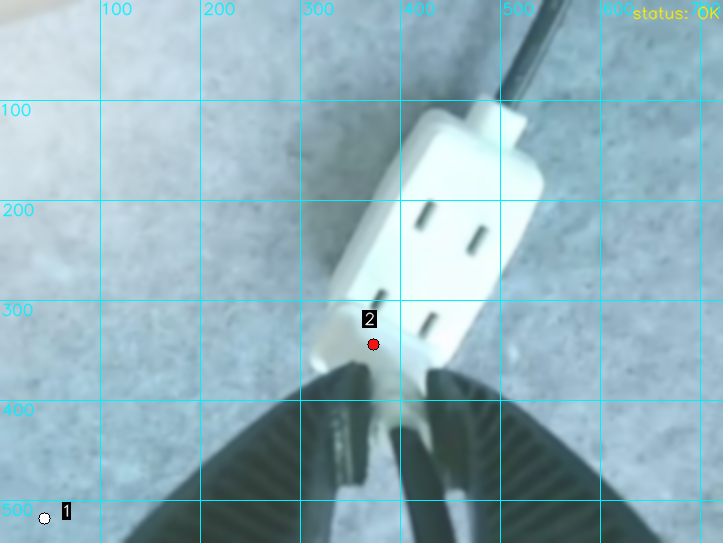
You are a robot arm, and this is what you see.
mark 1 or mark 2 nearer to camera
mark 2
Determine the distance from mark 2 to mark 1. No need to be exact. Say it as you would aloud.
one hundred millimetres
